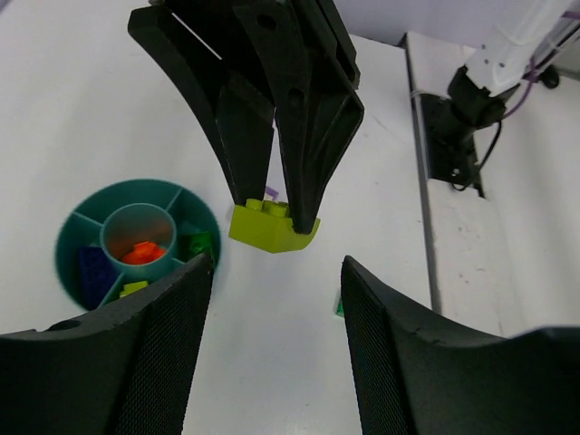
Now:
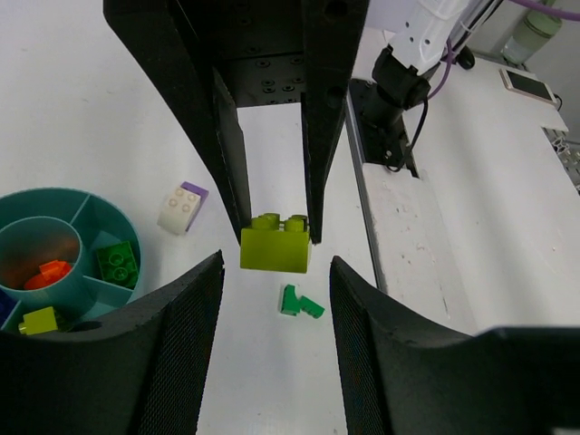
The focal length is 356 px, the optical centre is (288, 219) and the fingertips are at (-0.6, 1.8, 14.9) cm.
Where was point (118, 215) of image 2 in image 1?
[203, 208]
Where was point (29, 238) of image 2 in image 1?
[133, 221]
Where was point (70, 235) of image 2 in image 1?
[165, 221]
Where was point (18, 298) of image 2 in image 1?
[121, 270]
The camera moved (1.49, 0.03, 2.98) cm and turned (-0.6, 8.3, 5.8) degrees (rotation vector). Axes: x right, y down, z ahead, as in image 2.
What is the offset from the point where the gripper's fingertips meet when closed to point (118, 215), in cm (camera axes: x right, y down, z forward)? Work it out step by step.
In image 1: (203, 208)
Lens distortion: small, but the shift is too small to rely on once the turn is undone
Estimated depth ≈ 32.7 cm
Right of the camera ≈ -15.8 cm
Down from the camera ≈ -0.4 cm
Offset = (right, down, depth) − fingertips = (-15.8, -0.4, 32.7) − (-0.6, 1.8, 14.9) = (-15.2, -2.2, 17.8) cm
Would closing now pinch that exact spot? no
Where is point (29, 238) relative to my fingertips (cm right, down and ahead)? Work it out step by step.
In image 1: (133, 221)
Lens distortion: small, but the shift is too small to rely on once the turn is undone
Estimated depth ≈ 28.9 cm
Right of the camera ≈ -21.4 cm
Down from the camera ≈ 1.6 cm
Offset = (right, down, depth) − fingertips = (-21.4, 1.6, 28.9) − (-0.6, 1.8, 14.9) = (-20.8, -0.2, 14.0) cm
Would closing now pinch that exact spot? no
